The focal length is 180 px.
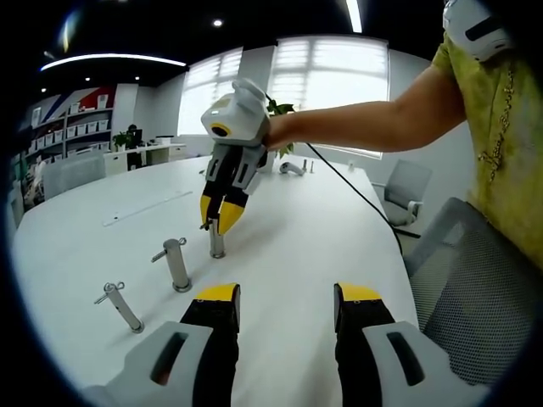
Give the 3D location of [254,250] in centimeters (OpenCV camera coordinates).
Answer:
(-4.7, 7.0, 27.8)

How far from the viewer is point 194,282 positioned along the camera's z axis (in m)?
0.191

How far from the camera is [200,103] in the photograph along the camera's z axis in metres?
2.923

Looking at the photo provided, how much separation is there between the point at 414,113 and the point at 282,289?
295mm

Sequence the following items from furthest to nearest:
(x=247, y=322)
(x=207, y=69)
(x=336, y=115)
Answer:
(x=207, y=69)
(x=336, y=115)
(x=247, y=322)

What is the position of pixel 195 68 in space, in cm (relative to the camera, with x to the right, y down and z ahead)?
(-201.3, -312.7, 276.5)

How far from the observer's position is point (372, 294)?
85mm

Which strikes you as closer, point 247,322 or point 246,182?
point 247,322

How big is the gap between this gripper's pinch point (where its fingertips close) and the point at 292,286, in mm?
108

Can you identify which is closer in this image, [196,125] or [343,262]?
[343,262]

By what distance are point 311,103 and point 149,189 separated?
2302mm

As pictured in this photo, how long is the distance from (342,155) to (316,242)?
210.6cm

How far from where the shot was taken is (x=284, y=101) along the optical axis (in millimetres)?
2274

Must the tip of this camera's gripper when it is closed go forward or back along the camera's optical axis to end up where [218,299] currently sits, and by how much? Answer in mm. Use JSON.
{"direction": "back", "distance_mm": 37}

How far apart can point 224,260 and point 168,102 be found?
4966 mm

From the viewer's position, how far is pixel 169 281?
0.589 feet

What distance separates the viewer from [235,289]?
9.9 centimetres

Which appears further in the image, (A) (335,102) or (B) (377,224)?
(A) (335,102)

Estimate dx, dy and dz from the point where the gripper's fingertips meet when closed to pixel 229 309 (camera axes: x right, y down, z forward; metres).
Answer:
(-0.029, -0.010, -0.045)

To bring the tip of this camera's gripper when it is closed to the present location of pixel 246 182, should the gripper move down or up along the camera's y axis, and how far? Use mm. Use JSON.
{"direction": "up", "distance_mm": 89}

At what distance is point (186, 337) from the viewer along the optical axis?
0.152 feet

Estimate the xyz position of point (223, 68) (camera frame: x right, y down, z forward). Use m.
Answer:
(-1.167, -2.643, 2.521)

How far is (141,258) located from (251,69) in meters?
3.153

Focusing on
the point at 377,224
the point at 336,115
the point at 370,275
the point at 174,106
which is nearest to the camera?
the point at 336,115

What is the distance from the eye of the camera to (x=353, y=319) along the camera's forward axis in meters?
0.067

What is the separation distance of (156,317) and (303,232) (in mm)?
292

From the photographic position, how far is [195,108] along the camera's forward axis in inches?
118.28
